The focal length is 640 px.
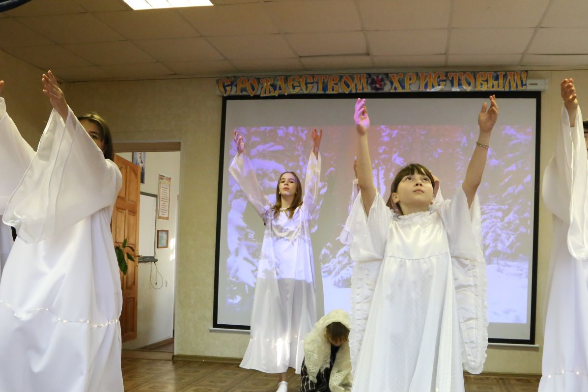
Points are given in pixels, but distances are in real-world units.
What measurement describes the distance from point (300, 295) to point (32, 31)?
3265 mm

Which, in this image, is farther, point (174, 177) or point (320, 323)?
point (174, 177)

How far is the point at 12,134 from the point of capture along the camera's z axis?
3.18 meters

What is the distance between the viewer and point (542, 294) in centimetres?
603

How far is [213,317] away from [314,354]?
2667 millimetres

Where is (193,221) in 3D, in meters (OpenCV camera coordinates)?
(-1.08, 0.28, 6.90)

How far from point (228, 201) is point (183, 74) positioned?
1428mm

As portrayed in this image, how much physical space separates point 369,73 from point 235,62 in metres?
1.35

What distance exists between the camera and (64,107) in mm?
2915

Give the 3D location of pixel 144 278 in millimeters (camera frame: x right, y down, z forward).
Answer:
(-1979, 1094, 8496)

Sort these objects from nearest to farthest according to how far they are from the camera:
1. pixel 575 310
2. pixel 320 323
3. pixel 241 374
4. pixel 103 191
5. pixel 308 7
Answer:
1. pixel 575 310
2. pixel 103 191
3. pixel 320 323
4. pixel 308 7
5. pixel 241 374

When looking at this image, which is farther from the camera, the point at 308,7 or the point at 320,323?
the point at 308,7

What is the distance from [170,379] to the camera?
5.68 meters

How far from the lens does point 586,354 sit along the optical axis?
2577 millimetres

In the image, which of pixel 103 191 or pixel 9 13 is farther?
pixel 9 13

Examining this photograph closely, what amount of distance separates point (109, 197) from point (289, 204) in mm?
2304

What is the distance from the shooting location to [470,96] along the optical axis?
633 cm

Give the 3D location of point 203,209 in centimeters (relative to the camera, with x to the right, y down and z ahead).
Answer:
(-97, 15, 688)

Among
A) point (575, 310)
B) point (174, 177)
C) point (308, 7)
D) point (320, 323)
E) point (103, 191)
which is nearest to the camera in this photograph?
point (575, 310)

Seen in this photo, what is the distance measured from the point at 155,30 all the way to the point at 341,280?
2913 mm

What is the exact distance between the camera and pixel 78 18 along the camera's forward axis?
543 centimetres

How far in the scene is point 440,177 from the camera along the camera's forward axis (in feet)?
20.6

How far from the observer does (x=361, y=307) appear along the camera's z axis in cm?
285
